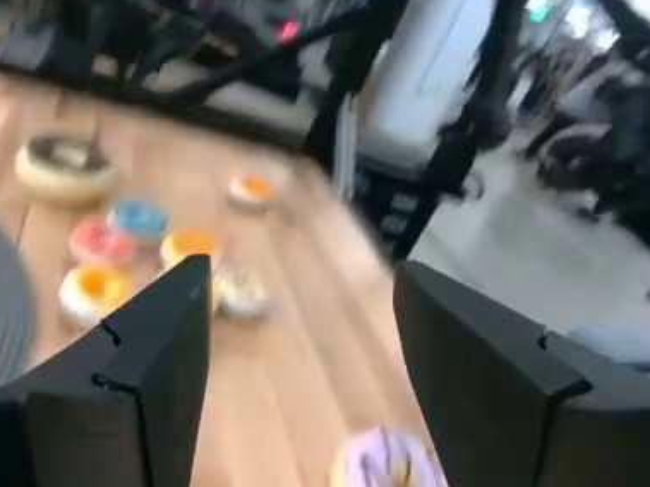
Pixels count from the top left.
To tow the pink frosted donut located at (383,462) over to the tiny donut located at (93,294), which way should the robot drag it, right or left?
left
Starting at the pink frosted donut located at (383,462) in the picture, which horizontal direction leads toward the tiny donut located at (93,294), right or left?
left
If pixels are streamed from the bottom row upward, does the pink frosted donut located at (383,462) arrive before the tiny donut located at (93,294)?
yes
